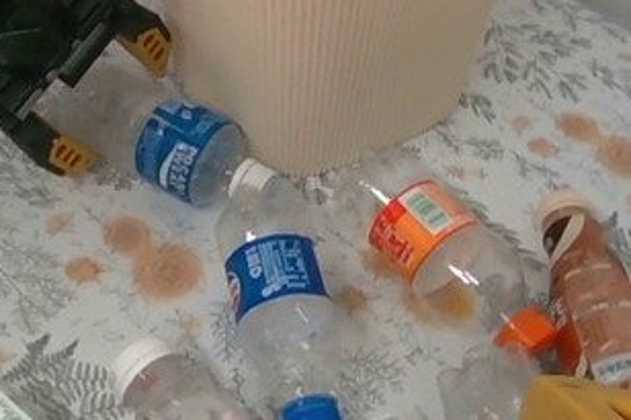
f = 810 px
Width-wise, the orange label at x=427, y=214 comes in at five centimetres.
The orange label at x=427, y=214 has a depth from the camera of forty-eight centimetres.
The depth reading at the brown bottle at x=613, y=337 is forty-two centimetres.
